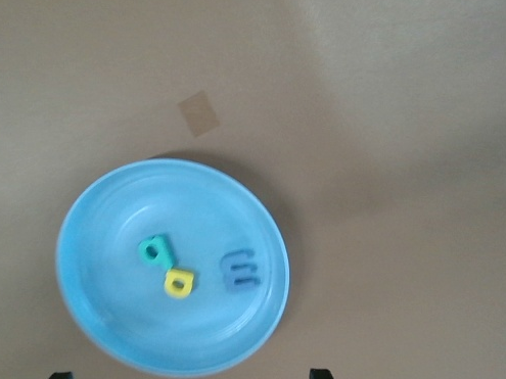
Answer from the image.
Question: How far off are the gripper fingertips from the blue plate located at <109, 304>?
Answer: 222 millimetres

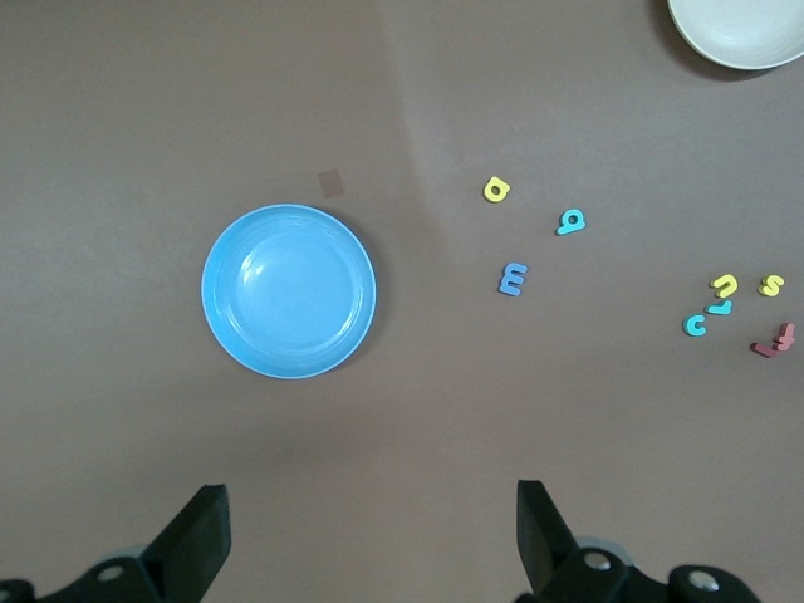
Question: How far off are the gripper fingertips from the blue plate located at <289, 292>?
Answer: 431 millimetres

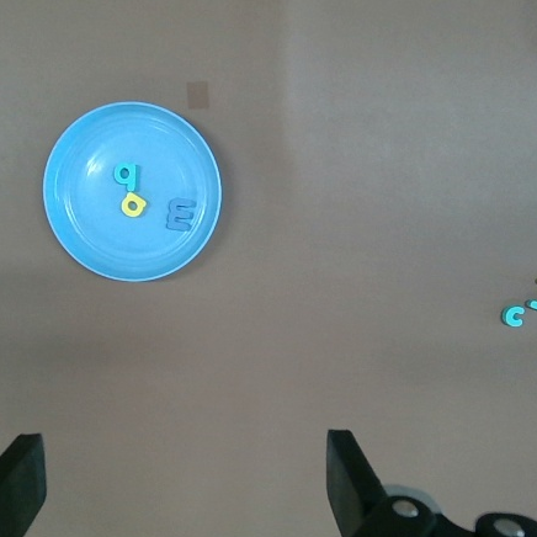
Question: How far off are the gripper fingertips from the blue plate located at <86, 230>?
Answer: 427 millimetres

